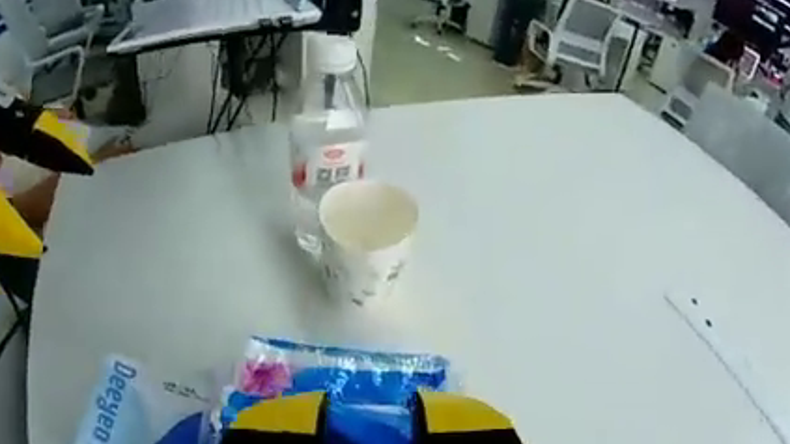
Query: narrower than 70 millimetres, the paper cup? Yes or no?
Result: Yes.
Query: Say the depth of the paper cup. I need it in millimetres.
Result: 272 millimetres.
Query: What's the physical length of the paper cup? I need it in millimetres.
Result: 89 millimetres.
